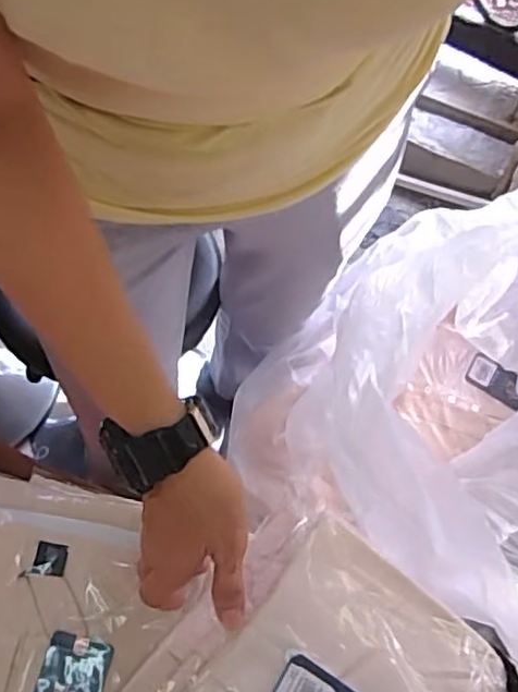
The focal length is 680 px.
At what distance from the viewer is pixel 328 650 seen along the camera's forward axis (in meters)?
0.424

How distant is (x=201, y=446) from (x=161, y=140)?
20.5 centimetres

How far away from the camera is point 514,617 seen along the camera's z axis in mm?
474

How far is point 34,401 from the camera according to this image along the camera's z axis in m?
1.265

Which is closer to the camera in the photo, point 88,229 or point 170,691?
point 88,229

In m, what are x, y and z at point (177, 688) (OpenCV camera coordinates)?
(-0.056, 0.235, 0.444)

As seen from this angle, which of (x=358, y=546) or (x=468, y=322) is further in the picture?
(x=468, y=322)

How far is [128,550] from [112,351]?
7.77 inches

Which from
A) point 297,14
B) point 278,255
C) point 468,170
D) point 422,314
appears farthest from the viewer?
point 468,170

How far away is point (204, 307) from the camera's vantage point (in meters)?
0.900

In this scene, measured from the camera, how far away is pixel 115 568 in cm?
49.5

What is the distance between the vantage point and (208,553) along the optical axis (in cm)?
41.1

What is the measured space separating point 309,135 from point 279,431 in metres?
0.418

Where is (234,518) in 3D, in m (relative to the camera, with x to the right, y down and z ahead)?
(-0.015, 0.104, 0.402)

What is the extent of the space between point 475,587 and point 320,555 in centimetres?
12.3

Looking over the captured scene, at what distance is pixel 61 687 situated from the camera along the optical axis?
44.9cm

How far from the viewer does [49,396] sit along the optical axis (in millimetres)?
1263

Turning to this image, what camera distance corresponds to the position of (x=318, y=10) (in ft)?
0.948

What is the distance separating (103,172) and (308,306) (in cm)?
39.4

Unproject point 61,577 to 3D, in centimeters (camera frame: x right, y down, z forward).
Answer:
(-14.8, 17.3, 48.7)

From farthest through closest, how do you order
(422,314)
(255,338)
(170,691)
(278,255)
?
(255,338) > (278,255) > (422,314) > (170,691)

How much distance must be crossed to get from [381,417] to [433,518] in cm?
8.3

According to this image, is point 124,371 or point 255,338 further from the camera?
point 255,338
